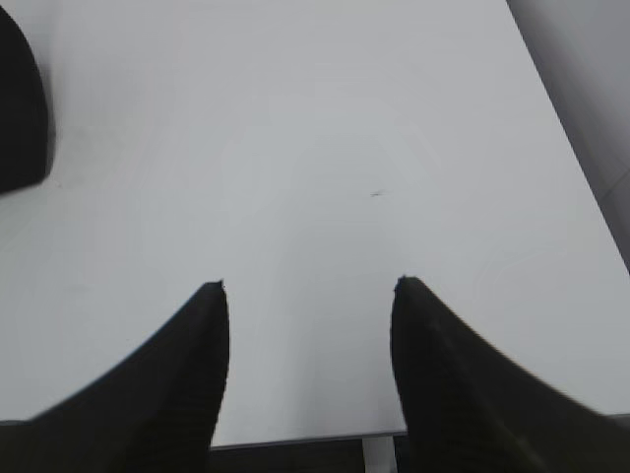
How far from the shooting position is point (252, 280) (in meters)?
0.353

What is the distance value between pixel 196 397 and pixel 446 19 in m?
0.489

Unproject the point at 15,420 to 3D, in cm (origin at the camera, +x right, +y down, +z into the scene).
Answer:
(-19.2, 12.8, 30.8)

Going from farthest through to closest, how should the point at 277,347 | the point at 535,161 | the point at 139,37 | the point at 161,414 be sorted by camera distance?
the point at 139,37 → the point at 535,161 → the point at 277,347 → the point at 161,414

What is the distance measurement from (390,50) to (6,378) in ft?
1.349

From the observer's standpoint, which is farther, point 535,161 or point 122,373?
point 535,161

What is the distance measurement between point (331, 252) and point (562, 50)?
0.320 m

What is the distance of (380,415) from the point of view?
30.9cm

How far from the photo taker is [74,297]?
13.66 inches

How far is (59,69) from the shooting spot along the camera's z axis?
454mm

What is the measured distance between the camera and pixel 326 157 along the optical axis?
407 mm

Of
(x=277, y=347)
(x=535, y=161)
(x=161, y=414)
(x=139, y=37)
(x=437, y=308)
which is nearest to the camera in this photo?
(x=161, y=414)

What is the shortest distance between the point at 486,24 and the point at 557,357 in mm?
329

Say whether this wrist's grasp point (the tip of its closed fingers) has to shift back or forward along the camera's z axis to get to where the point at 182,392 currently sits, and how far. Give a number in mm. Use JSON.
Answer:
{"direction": "back", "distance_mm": 41}

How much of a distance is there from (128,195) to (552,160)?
1.146 ft

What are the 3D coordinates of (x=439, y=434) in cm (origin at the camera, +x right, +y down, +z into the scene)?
(2.2, 3.8, 8.7)

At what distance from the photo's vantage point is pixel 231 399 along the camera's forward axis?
31.4 cm

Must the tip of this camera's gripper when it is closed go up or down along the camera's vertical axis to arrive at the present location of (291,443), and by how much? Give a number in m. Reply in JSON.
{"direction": "down", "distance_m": 0.115}

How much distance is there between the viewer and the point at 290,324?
0.337m

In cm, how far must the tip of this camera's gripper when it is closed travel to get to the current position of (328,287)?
23.1

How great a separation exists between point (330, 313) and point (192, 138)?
0.637ft

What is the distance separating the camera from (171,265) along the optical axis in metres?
0.359

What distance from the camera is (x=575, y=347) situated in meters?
0.331

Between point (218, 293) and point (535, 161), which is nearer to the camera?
point (218, 293)

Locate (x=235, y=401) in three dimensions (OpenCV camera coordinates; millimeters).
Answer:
(-53, 118, 313)

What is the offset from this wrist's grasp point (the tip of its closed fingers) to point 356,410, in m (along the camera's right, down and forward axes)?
(0.026, 0.097, 0.190)
